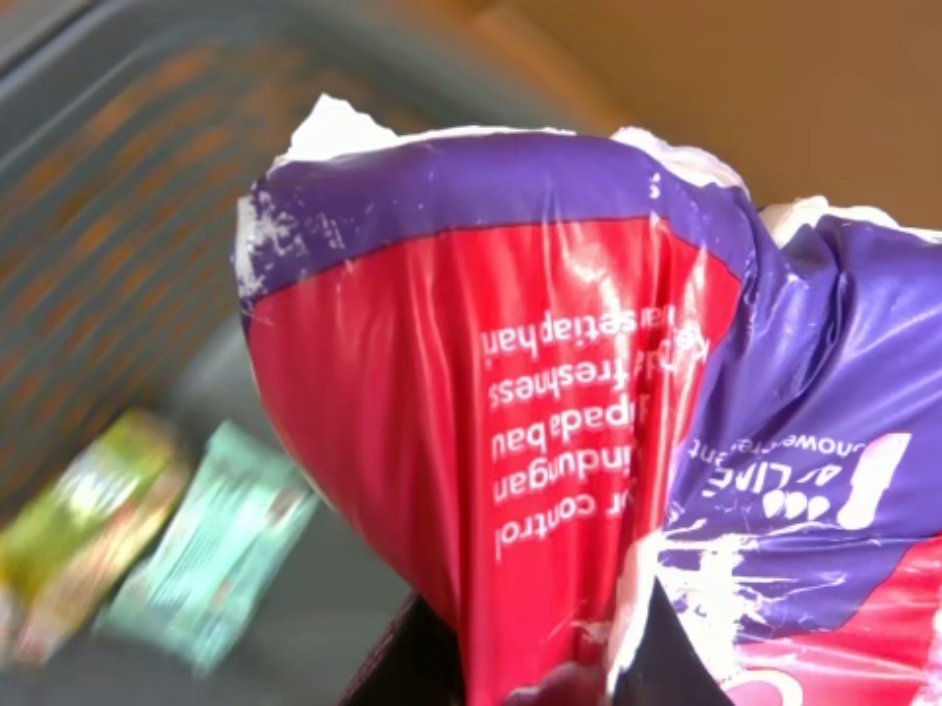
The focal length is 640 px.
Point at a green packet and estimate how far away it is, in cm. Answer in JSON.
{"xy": [181, 606], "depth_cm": 37.4}
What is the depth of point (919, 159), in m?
0.51
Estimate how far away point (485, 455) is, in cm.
6.5
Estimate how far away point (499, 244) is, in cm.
6.8
